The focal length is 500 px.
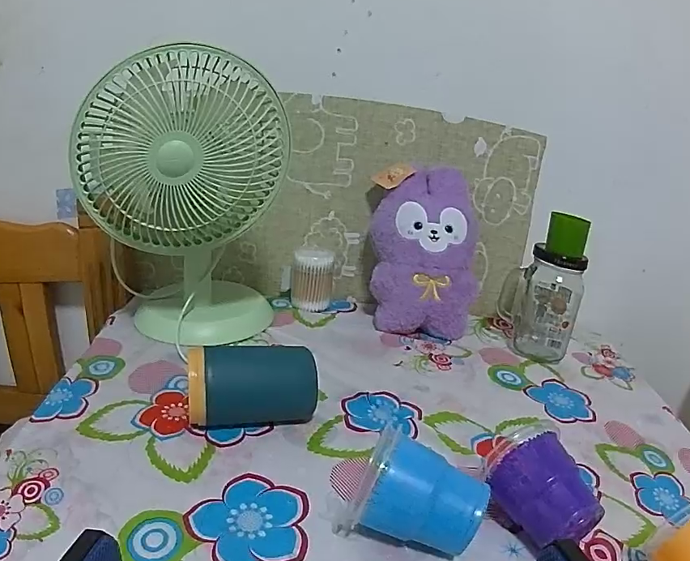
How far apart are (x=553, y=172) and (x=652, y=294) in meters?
0.285

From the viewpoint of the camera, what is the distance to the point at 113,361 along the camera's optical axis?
19.14 inches

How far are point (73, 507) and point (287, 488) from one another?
161 millimetres

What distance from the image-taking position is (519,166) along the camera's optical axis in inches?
26.58

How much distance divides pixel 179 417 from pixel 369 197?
40.1 centimetres

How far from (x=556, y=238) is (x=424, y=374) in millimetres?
237

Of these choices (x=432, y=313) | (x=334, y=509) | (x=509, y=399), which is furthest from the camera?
(x=432, y=313)

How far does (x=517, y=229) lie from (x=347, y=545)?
1.781 ft

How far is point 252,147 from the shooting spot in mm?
462

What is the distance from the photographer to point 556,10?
59.9cm

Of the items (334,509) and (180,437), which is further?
(180,437)

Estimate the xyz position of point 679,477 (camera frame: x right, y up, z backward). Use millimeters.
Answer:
(344, -176, -394)

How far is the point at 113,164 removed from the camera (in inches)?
17.30

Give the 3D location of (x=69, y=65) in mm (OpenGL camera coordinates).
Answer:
(-372, 325, -579)

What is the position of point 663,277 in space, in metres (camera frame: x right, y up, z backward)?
(0.543, 0.034, -0.732)

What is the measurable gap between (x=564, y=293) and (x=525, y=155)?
0.218 metres

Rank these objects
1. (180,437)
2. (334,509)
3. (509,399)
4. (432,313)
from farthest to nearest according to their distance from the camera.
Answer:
1. (432,313)
2. (509,399)
3. (180,437)
4. (334,509)

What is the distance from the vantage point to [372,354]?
1.857 ft

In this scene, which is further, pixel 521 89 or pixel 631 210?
pixel 631 210

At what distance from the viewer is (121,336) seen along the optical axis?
54.4 cm

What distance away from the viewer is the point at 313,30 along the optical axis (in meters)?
0.604

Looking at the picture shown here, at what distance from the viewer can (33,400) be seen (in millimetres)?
704

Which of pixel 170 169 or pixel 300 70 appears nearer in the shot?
pixel 170 169
